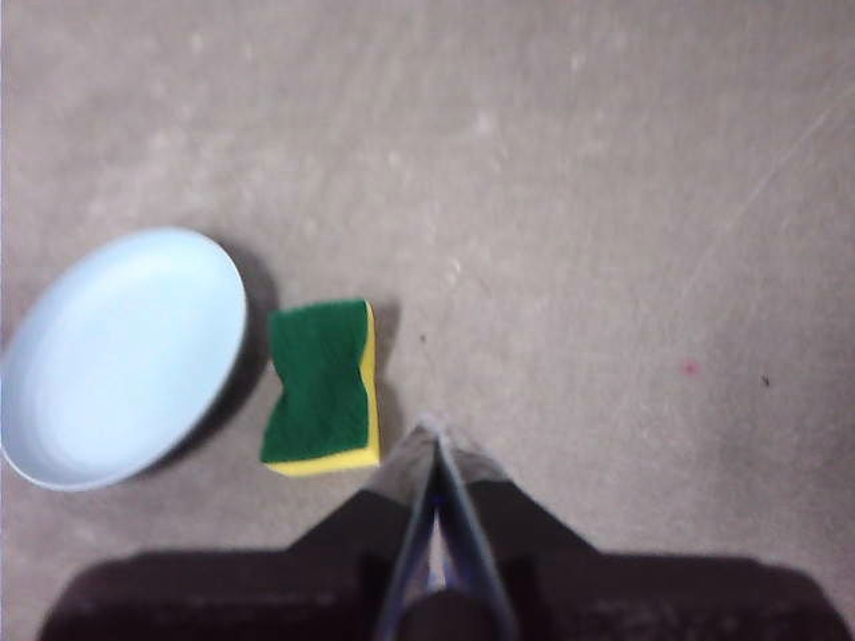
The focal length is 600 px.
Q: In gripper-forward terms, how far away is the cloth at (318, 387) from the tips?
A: 202 mm
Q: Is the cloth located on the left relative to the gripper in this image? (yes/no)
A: Yes
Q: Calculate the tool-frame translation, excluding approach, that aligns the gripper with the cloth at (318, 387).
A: 70 mm left / 94 mm down
